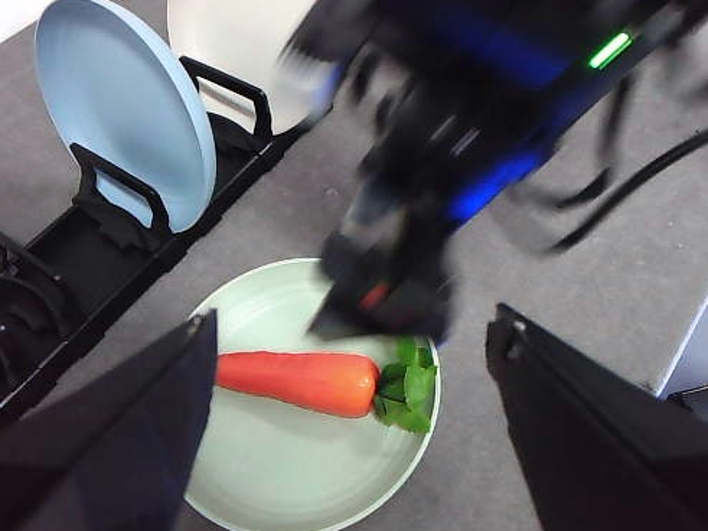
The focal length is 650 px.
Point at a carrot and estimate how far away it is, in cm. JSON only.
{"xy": [330, 383], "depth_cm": 44.8}
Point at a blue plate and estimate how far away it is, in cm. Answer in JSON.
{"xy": [121, 97], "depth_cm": 54.9}
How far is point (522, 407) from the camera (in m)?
0.11
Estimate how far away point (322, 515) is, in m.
0.42
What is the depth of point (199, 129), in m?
0.48
